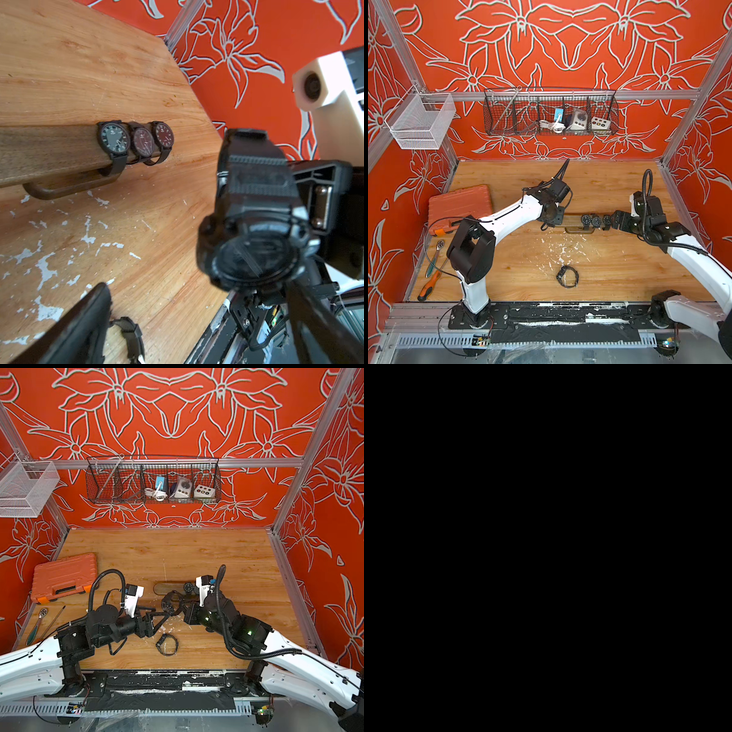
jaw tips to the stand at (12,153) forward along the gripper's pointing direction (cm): 11.0
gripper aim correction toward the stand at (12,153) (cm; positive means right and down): [-16.6, -2.2]
